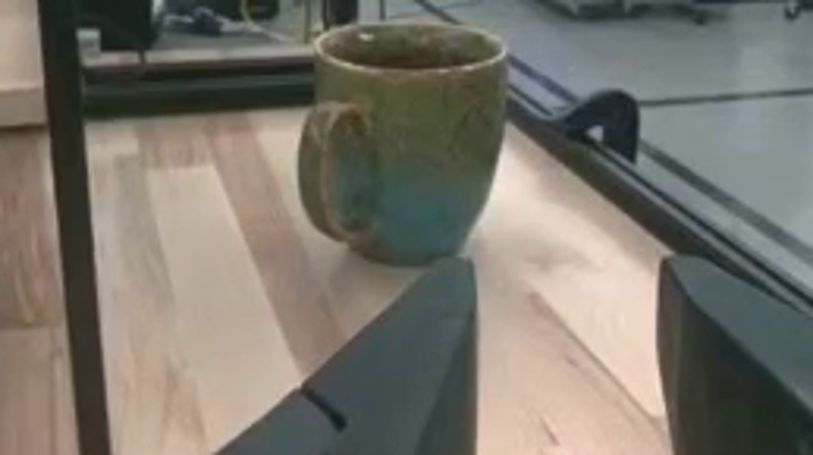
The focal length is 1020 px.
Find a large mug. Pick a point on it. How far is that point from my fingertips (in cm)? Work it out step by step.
Where the fingertips would meet: pixel (565, 288), depth ≈ 10.9 cm
Large mug: pixel (400, 133), depth ≈ 47.5 cm
Ahead = object depth - fingertip depth = 47.5 - 10.9 = 36.6 cm
Right of the fingertips ≈ -4.1 cm
Down from the fingertips ≈ -1.0 cm
Distance = √(ahead² + right² + down²) = √(36.6² + (-4.1)² + (-1.0)²) = 36.8 cm
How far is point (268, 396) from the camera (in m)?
0.404
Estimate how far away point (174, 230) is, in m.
0.540
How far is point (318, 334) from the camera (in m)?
0.449
